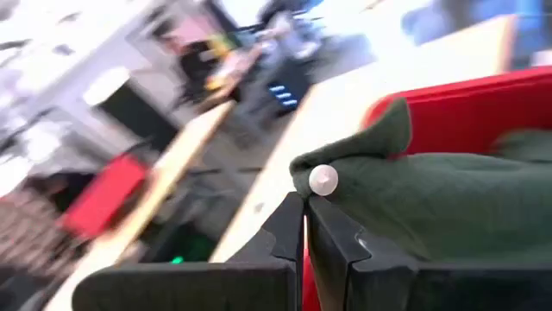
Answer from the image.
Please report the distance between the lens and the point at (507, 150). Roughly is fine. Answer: 0.40 metres
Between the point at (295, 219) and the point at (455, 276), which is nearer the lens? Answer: The point at (455, 276)
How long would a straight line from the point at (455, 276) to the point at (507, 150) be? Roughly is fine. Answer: 0.48 metres
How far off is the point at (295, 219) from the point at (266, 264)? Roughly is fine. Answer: 0.04 metres
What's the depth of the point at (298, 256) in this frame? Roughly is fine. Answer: 0.07 metres
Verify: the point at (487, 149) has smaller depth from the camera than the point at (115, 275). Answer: No
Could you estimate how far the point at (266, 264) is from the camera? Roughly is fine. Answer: 0.04 metres
